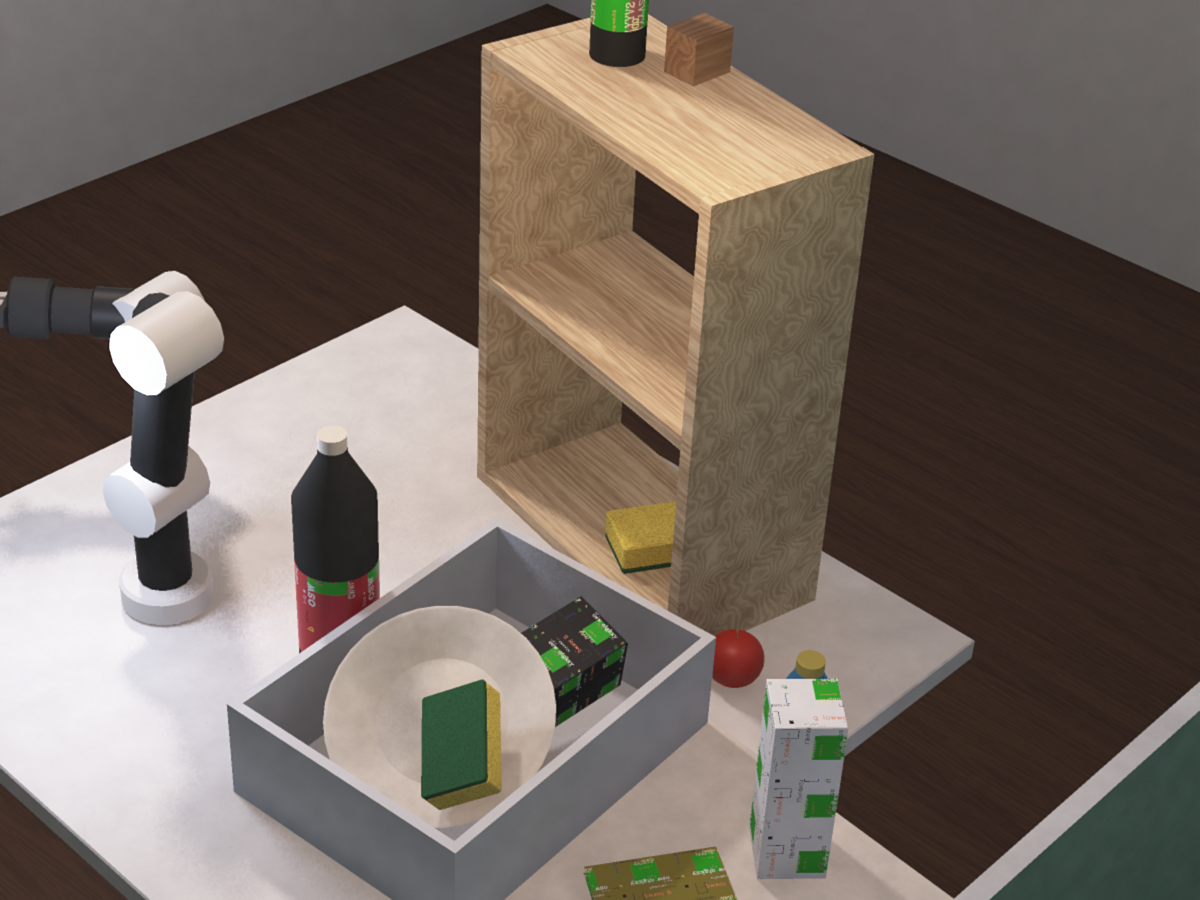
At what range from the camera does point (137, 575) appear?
2364mm

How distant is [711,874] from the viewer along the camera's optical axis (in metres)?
2.071

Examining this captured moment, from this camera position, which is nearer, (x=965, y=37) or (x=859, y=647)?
(x=859, y=647)

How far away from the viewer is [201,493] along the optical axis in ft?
7.565

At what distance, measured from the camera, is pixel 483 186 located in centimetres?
235.6

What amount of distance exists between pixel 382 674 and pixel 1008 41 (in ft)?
9.221

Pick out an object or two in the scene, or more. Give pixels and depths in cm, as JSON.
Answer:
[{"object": "plate", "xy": [423, 668], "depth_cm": 213.2}, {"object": "block", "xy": [698, 49], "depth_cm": 218.4}]

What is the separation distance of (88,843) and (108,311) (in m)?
0.637

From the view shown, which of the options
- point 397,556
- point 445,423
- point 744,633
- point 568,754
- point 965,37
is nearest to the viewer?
point 568,754

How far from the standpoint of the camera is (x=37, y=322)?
2.403 m

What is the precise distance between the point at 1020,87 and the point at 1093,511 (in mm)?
1146

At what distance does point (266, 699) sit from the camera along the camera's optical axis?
6.920 feet

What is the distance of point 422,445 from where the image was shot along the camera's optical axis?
8.681 feet

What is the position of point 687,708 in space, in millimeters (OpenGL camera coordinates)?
(91, -268, -2204)

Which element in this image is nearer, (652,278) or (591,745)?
(591,745)

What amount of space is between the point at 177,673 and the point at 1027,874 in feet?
3.232

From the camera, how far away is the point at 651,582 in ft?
7.940

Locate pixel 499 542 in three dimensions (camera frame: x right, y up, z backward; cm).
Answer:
(-11.0, -10.2, -233.4)
